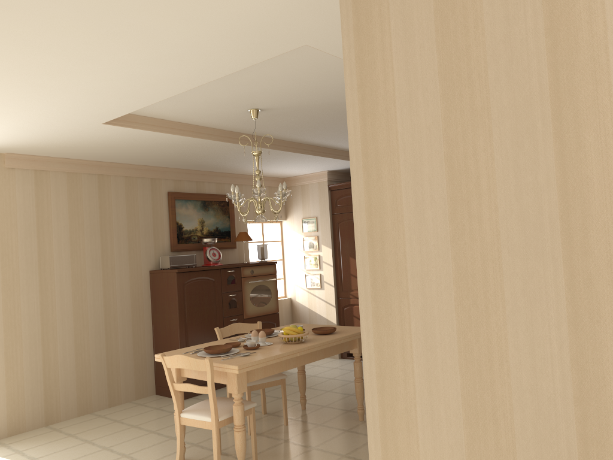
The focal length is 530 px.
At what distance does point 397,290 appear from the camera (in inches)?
69.5

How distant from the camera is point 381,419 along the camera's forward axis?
181 centimetres

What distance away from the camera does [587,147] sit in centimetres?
139

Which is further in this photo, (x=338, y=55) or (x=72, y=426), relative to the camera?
(x=72, y=426)

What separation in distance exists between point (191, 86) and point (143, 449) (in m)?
2.79

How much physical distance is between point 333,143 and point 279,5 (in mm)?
3556

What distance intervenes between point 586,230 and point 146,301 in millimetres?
5078

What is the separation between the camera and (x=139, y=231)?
227 inches

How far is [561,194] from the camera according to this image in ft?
4.71

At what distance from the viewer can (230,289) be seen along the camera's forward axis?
6.05 m

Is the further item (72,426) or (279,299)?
(279,299)

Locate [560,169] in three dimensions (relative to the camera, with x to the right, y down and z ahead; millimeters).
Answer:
(687, -163, 1436)

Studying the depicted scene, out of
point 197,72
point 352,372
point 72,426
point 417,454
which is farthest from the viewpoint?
point 352,372

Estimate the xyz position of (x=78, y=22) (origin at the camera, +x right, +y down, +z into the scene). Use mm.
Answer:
(-970, -883, 2260)

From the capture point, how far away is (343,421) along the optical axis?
4503mm

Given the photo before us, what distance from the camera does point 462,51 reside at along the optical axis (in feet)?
5.28

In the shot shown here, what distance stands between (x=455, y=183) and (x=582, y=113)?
0.39 meters

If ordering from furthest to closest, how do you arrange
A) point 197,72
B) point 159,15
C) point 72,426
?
point 72,426, point 197,72, point 159,15

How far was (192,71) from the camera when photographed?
295 centimetres

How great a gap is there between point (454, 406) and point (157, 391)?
187 inches

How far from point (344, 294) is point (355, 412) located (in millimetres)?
2399

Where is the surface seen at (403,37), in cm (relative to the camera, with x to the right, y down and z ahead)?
(32, -63, 174)

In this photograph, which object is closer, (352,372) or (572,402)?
(572,402)
